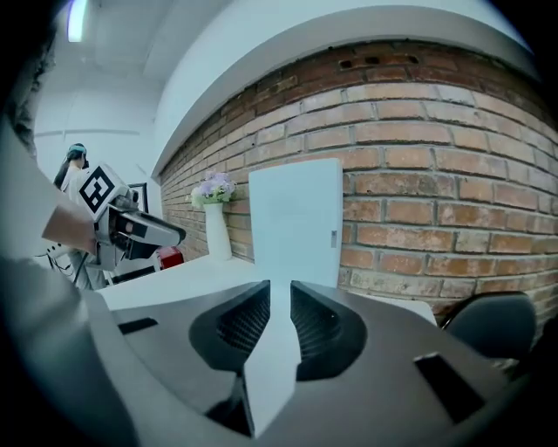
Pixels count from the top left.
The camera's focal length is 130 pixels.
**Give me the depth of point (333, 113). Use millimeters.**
277 millimeters

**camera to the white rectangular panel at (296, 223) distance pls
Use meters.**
0.30 meters

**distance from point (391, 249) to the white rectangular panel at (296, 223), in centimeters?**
23 centimeters

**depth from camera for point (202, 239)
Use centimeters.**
77 centimeters

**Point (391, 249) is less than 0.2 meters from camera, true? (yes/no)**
No

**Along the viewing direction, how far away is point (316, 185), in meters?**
0.27 meters

